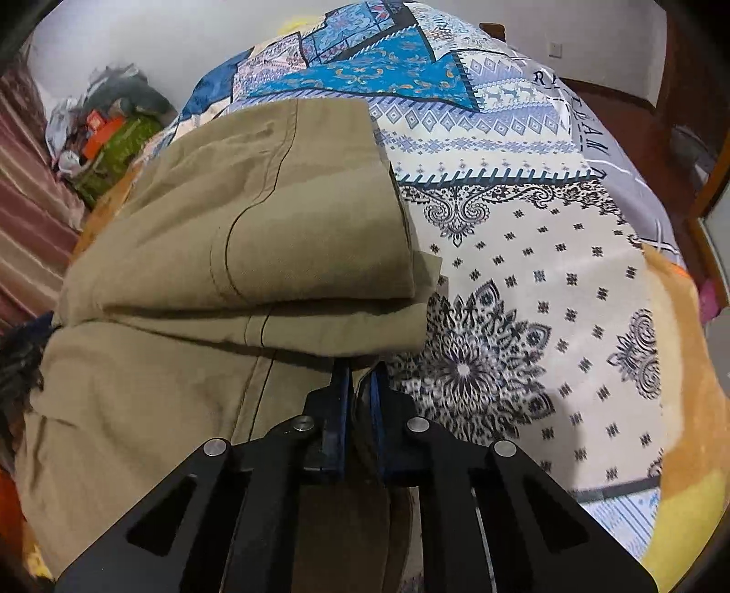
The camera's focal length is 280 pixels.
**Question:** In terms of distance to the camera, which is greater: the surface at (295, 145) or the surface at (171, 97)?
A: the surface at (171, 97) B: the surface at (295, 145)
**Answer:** A

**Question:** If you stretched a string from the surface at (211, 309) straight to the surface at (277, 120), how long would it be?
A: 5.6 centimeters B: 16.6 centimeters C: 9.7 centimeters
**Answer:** B

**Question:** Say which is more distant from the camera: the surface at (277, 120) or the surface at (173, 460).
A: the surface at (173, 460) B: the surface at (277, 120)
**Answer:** B

